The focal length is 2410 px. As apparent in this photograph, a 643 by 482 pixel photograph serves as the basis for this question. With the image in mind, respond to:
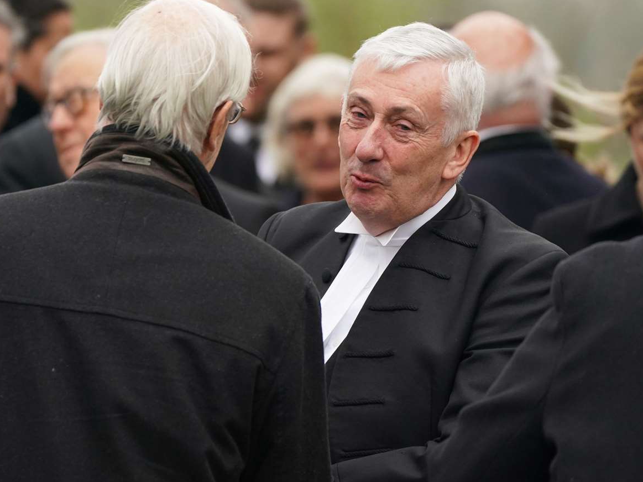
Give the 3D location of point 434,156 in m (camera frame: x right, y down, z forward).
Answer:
(0.31, -0.23, 6.56)

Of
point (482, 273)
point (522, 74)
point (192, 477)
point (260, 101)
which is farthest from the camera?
point (260, 101)

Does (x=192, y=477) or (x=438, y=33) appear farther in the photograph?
(x=438, y=33)

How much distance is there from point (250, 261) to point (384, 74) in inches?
60.1

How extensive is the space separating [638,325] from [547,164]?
204 inches

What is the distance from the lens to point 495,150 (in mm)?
9956

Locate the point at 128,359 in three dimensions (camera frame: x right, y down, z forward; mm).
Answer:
(-394, 241, 4925)

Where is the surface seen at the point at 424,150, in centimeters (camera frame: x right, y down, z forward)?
(28, -25, 652)

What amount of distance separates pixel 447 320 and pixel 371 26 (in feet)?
62.5

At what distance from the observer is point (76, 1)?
28.2 meters

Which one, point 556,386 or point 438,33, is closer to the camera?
point 556,386

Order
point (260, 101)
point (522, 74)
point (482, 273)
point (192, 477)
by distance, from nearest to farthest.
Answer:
point (192, 477) < point (482, 273) < point (522, 74) < point (260, 101)

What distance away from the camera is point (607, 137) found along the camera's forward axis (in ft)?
37.3

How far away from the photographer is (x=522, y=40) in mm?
10657

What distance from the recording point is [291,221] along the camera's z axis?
23.6 feet

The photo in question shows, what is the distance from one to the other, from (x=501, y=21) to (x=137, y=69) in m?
5.77

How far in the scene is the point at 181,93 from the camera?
5187 millimetres

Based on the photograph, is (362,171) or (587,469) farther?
(362,171)

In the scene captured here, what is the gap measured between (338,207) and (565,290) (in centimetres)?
213

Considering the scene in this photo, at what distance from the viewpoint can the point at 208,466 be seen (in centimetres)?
495

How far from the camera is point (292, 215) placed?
7253mm

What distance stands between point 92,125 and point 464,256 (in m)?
3.33

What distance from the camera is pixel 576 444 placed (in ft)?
16.6
